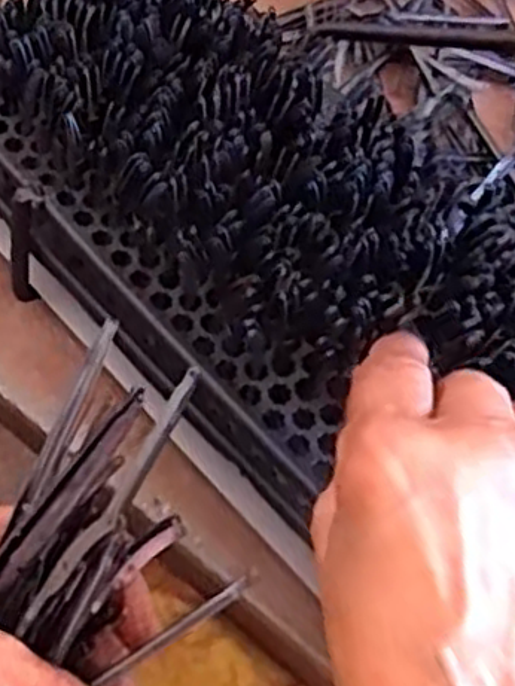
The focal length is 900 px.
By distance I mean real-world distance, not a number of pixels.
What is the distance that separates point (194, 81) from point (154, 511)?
0.177 m

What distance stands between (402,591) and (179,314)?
14.9cm

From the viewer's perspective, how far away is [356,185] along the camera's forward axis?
0.338 metres

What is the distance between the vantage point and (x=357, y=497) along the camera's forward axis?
0.225m

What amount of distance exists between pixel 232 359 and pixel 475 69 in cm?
29.2

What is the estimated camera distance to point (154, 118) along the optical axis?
0.337m

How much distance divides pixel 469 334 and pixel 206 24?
0.547ft

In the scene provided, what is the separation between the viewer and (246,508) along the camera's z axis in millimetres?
384

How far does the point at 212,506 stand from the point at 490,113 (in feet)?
0.929

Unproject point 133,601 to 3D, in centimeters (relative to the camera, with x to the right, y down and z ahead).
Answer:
(-3.7, 7.4, 28.0)

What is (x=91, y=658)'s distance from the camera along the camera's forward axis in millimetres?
278

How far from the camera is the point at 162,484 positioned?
391mm

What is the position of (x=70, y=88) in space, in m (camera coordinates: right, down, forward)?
(-0.073, -0.100, 0.340)

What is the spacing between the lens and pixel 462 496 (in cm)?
22.2

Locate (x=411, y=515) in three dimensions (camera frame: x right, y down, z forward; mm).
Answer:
(34, 37, 221)

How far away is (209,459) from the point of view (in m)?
0.382

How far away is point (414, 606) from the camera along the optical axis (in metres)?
0.222
